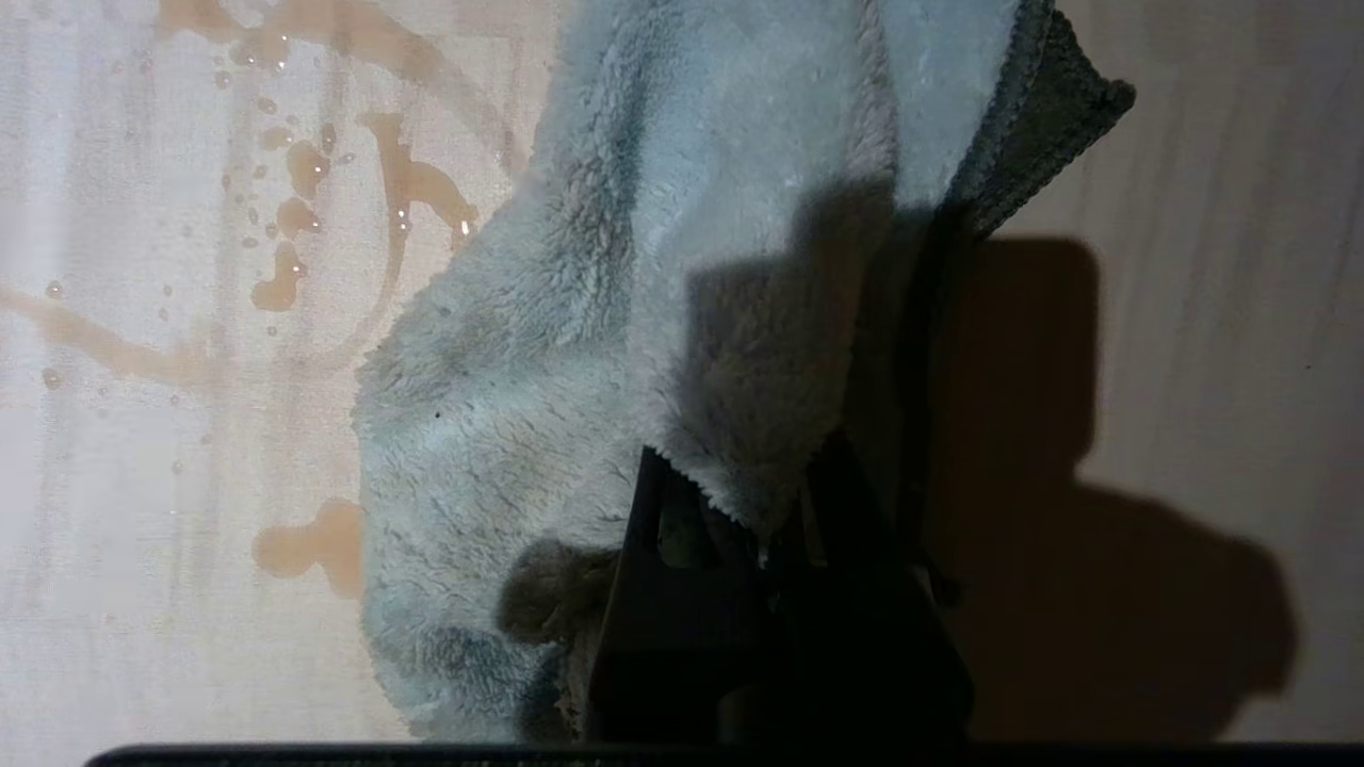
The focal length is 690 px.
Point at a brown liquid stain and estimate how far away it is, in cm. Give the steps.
Position in the image: (272, 294)
Edges: (265, 310), (297, 256)
Apparent span = sqrt((297 - 265)^2 + (310 - 256)^2) = 63 px
Real span ≈ 1.4 cm
Distance = focal length * real span / apparent span = 690 * 1.4 / 63 = 15.3 cm
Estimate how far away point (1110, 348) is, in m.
0.141
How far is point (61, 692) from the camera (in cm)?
16.7
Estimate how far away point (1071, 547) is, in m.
0.147
